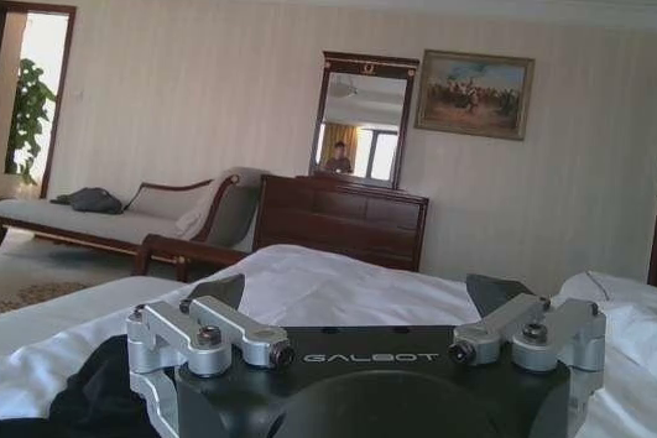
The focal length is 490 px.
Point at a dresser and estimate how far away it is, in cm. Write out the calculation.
Position in the image: (370, 224)
Opposite edges: (259, 209), (423, 232)
Apparent size = √((423 − 259)² + (232 − 209)²) = 166 px
True size ≈ 111.7 cm
Depth = focal length × true size ÷ apparent size = 490 × 111.7 ÷ 166 = 329.7 cm
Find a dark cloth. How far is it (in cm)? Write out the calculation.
Position in the image: (95, 199)
Opposite edges: (59, 196), (120, 202)
Apparent size = √((120 − 59)² + (202 − 196)²) = 61 px
True size ≈ 48.0 cm
Depth = focal length × true size ÷ apparent size = 490 × 48.0 ÷ 61 = 385.6 cm
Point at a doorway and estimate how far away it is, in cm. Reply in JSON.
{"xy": [37, 32], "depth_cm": 453.0}
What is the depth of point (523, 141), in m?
3.489
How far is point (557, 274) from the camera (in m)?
3.403
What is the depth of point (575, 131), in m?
3.424
